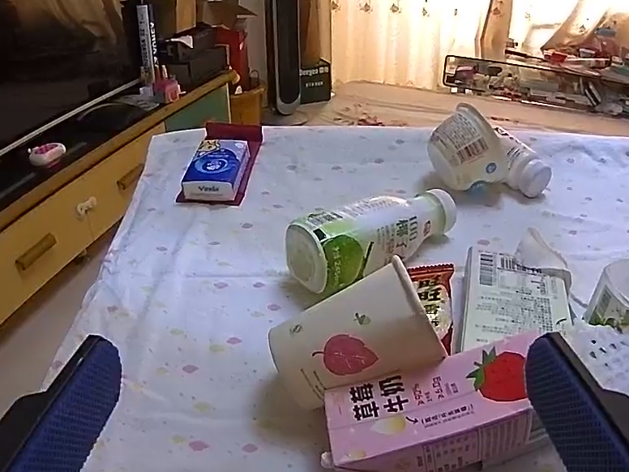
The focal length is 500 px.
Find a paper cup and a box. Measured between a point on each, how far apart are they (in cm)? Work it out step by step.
Paper cup: at (372, 331), depth ≈ 24.3 cm
Box: at (314, 79), depth ≈ 274.2 cm
Offset across the image ≈ 77.1 cm
Depth offset = 274.2 − 24.3 = 249.9 cm
Distance = √(offset across the image² + depth offset²) = √(77.1² + 249.9²) = 261.5 cm
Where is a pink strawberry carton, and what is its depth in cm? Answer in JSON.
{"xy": [463, 412], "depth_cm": 21.7}
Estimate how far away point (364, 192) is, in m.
0.503
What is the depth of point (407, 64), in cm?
289.8
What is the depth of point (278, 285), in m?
0.382
